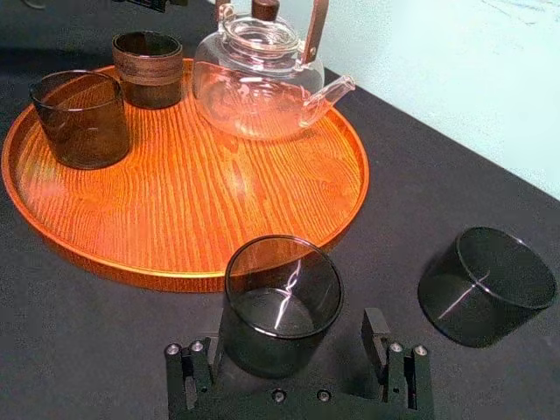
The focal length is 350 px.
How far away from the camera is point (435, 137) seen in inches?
17.43

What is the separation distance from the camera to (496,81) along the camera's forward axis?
0.392 metres

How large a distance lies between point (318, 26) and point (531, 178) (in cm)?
31.4

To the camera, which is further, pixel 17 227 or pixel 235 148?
pixel 235 148

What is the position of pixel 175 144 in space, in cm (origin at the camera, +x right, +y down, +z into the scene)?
(-10.6, -7.0, 34.3)

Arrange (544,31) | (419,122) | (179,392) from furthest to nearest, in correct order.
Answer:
1. (419,122)
2. (544,31)
3. (179,392)

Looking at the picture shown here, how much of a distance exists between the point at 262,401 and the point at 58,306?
164mm

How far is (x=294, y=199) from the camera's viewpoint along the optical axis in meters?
0.313

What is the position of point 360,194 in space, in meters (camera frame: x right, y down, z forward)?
(0.072, -0.019, 0.318)

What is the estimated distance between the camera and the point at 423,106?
0.468 metres

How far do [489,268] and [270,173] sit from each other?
200 millimetres

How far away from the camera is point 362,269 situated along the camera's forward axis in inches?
10.82

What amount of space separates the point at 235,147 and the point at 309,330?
20.3 centimetres

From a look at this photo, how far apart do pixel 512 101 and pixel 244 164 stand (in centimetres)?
31.4

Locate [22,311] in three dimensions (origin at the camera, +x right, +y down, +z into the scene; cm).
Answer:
(-15.9, 5.9, 21.0)

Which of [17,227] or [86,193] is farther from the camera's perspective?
[86,193]

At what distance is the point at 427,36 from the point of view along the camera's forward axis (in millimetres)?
424

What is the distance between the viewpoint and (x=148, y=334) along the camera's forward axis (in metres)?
0.212

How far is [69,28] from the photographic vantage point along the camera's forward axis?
1.651ft

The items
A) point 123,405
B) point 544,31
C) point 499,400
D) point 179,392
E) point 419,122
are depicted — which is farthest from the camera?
point 419,122

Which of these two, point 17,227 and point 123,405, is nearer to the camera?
point 123,405

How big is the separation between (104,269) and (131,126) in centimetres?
18.5

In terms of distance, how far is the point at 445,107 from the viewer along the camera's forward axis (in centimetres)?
44.7
